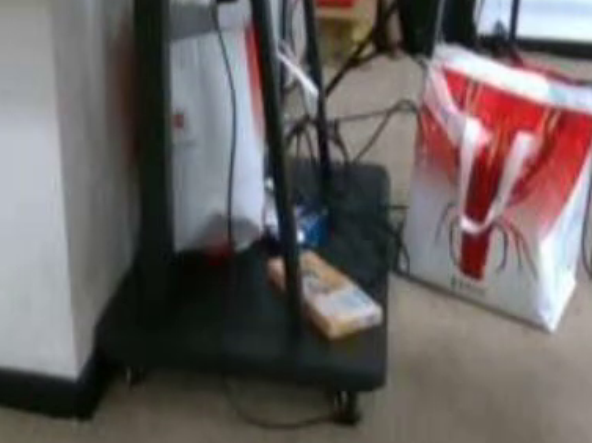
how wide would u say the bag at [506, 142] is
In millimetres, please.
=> 281 mm
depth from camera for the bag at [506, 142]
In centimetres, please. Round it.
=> 120 cm
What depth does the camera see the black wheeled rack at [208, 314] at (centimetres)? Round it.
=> 112 cm
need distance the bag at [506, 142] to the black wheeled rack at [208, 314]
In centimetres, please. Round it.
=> 52 cm
